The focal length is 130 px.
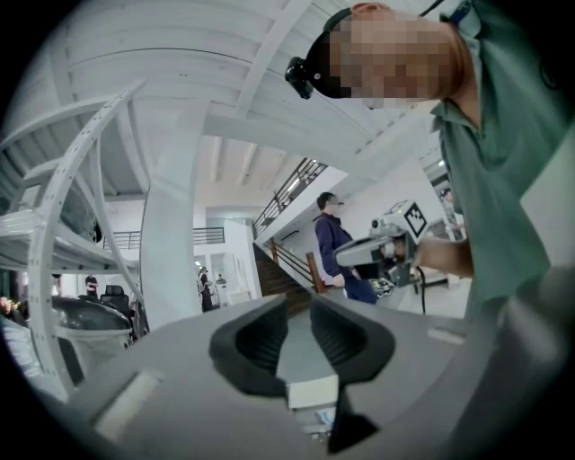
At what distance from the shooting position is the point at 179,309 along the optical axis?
43.1cm

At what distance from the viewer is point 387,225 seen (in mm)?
246

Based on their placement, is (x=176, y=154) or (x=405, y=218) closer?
(x=405, y=218)

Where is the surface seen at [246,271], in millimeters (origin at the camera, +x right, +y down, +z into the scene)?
(-993, 960, 2858)

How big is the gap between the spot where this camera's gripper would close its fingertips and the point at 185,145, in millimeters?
1037

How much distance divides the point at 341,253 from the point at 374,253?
57 millimetres

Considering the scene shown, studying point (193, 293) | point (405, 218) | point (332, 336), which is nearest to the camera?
point (332, 336)

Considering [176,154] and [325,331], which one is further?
[176,154]

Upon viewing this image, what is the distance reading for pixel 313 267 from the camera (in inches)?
128.62

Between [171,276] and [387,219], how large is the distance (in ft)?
2.579

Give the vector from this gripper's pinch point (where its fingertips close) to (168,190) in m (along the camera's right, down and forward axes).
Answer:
(-0.636, -0.248, 0.429)

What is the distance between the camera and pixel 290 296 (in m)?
3.074

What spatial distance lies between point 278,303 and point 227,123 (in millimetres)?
1536

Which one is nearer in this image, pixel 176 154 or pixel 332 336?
pixel 332 336

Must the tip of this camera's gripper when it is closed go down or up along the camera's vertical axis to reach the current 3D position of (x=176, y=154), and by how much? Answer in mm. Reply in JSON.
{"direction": "up", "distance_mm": 499}

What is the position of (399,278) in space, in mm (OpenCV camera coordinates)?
(210, 98, 213)

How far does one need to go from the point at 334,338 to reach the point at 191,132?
3.895 ft

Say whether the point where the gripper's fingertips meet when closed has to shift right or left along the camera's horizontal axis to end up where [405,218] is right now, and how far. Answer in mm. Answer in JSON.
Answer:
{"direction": "right", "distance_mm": 218}

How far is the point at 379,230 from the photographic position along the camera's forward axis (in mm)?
255

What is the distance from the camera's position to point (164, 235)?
486 mm

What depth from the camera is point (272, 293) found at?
3.020 metres

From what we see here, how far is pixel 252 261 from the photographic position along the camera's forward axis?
8.912 ft

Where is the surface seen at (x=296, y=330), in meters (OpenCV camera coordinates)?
(0.087, 1.560, 1.794)

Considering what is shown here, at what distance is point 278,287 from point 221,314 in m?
3.492

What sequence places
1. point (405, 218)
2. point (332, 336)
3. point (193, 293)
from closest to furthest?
point (332, 336) < point (405, 218) < point (193, 293)

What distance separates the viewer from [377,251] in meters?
0.210
